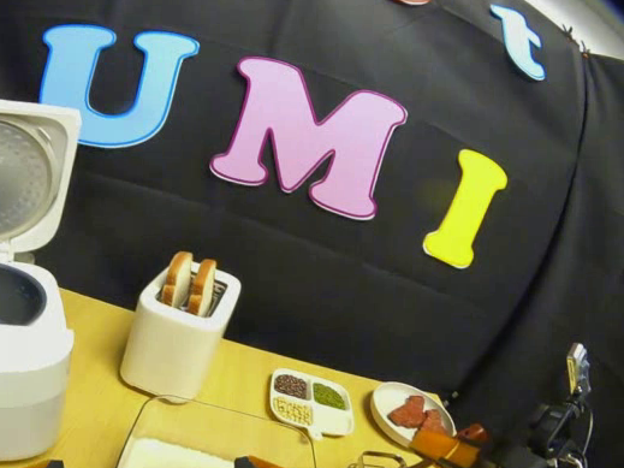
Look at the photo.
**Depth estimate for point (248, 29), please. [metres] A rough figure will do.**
Somewhere near 0.69 m.

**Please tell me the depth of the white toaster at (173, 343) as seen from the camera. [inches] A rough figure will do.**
It's about 18 in away.

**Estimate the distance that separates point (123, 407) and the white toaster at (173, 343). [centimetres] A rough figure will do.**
They're about 13 cm apart.

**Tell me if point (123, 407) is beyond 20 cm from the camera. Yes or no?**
yes

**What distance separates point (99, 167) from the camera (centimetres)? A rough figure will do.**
Point (99, 167) sits about 68 cm away.

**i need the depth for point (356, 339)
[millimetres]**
It's 868 mm away.

